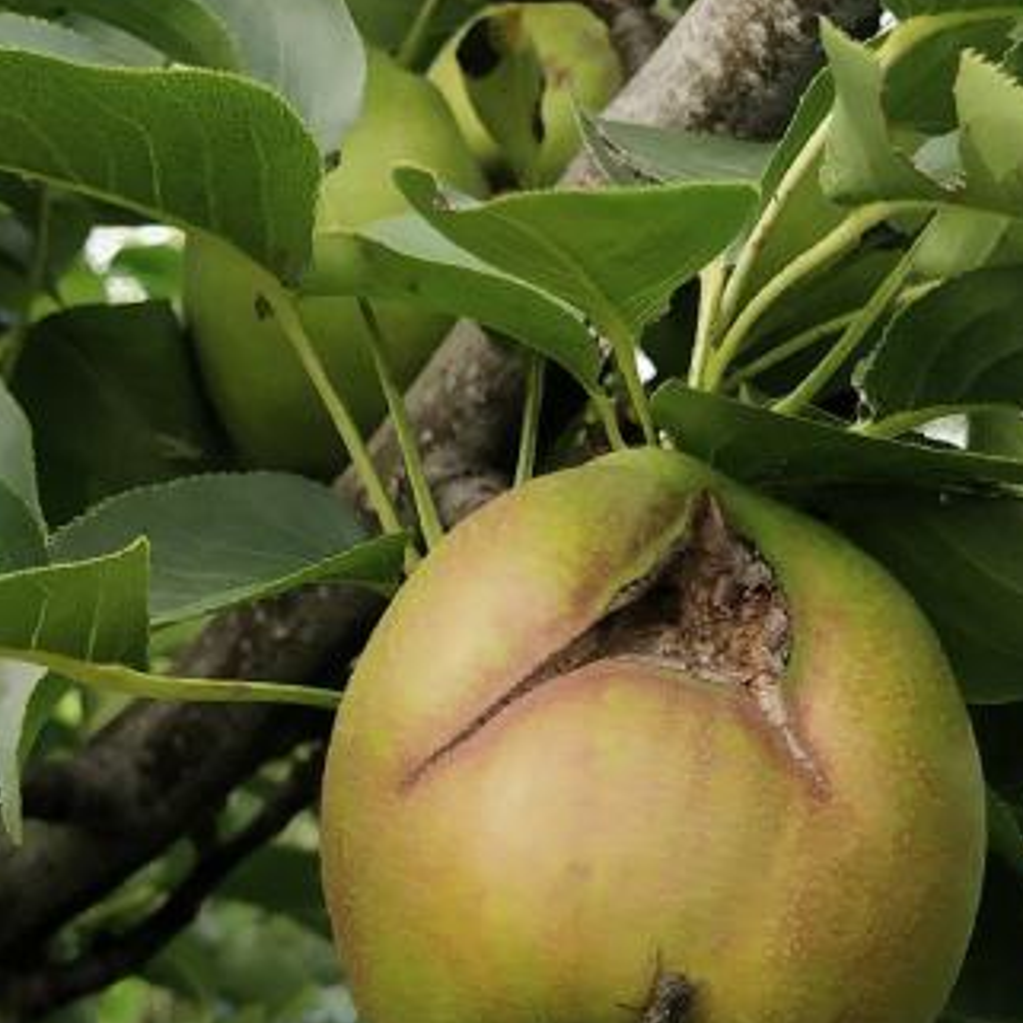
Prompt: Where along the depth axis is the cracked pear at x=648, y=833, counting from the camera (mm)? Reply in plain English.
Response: The camera depth at the cracked pear at x=648, y=833 is 380 mm.

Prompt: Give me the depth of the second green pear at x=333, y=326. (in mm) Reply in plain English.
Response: Seen from the camera, the second green pear at x=333, y=326 lies at a depth of 510 mm.

